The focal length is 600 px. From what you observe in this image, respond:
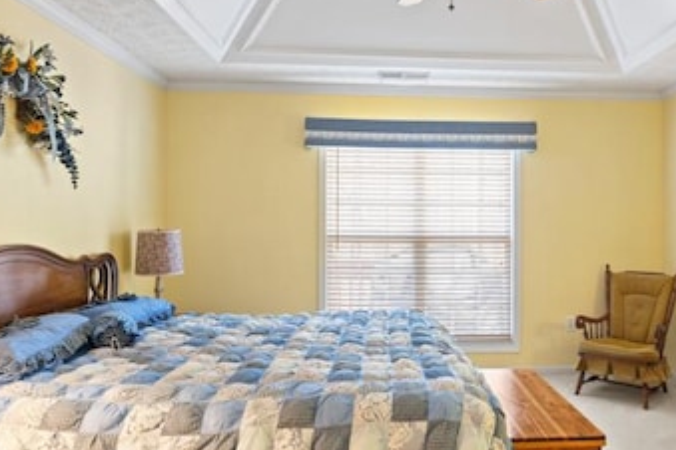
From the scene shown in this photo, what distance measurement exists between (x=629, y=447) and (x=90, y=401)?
3032 mm

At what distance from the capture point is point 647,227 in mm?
5249

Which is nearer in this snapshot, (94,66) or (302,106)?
(94,66)

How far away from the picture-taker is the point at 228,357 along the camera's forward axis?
299 cm

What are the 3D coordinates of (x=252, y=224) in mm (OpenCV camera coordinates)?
(-719, -3, 5445)

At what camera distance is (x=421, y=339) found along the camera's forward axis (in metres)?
3.21

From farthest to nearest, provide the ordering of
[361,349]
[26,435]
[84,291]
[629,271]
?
[629,271], [84,291], [361,349], [26,435]

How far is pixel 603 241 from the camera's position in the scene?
17.3ft

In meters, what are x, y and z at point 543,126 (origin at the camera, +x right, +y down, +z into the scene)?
(1.90, -0.90, 5.30)

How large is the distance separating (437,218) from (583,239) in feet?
4.48

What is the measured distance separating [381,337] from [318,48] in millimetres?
2521

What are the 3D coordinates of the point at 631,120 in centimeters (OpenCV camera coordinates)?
(274, -98, 527)

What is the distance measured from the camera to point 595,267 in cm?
526

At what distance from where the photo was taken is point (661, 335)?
4363 mm

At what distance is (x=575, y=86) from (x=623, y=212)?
1.24 metres

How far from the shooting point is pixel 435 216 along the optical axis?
5.44 m

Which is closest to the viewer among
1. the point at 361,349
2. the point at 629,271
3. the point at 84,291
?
the point at 361,349

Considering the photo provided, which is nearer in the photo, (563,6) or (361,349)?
(361,349)

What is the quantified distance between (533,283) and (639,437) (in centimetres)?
186

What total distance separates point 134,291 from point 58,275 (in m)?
1.23

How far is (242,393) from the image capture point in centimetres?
238

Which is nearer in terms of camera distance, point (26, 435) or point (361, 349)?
point (26, 435)

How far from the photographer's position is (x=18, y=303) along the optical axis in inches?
131
